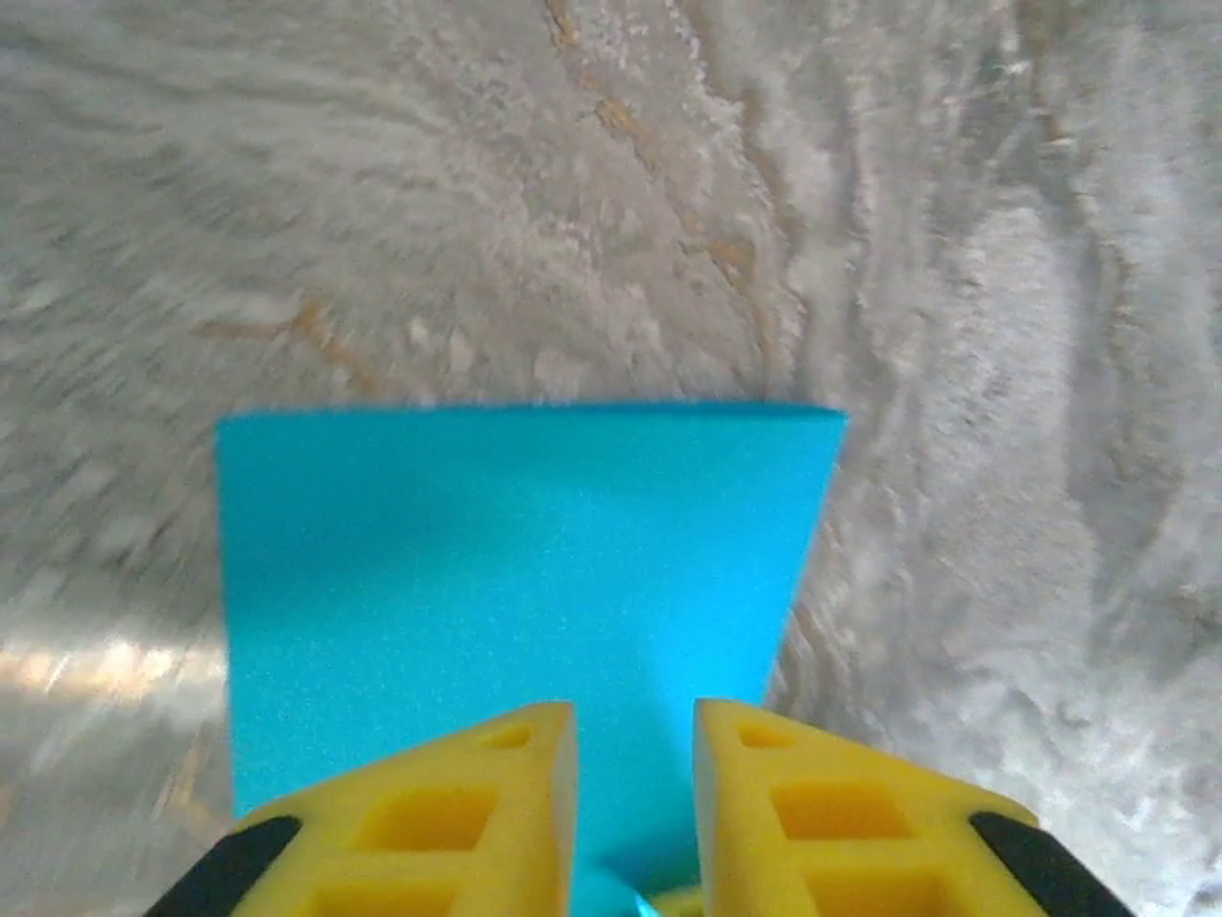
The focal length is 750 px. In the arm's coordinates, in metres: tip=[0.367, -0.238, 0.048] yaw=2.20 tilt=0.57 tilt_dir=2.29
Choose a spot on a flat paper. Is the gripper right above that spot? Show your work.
Flat paper: at (516, 574)
Going straight down, the gripper lands at: (520, 614)
Error right in the picture ~ 0.000 m
Error up in the picture ~ 0.007 m
Picture right, in the arm's axes = (cos(yaw), sin(yaw)) = (cos(2.20), sin(2.20)) = (-0.589, 0.808)
Picture up, in the arm's axes = (-sin(yaw), cos(yaw)) = (-0.808, -0.589)
Move = error right * picture right + error up * picture up = 0.000 * (-0.589, 0.808) + 0.007 * (-0.808, -0.589) = (-0.006, -0.004) m
Target = tip + move = (0.367, -0.238) + (-0.006, -0.004) = (0.361, -0.242) m
Distance to move = sqrt((-0.006)**2 + (-0.004)**2) = 0.007 m
Lined up (within 0.02 m)? 0.007 < 0.02, so yes
